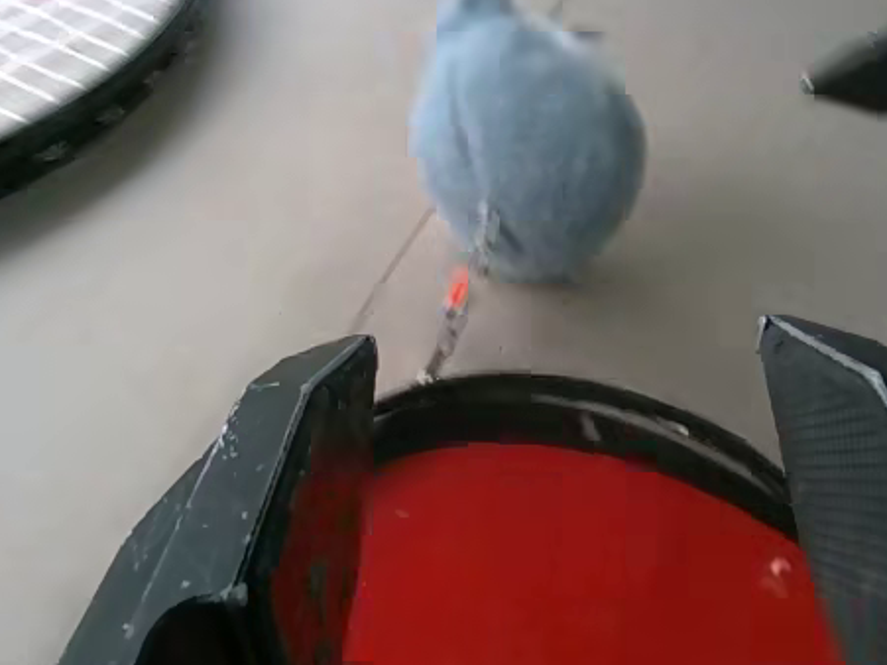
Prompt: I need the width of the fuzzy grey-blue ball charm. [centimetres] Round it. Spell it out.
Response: Eight centimetres

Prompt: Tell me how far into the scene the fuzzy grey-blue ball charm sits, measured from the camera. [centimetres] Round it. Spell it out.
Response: Twenty-three centimetres

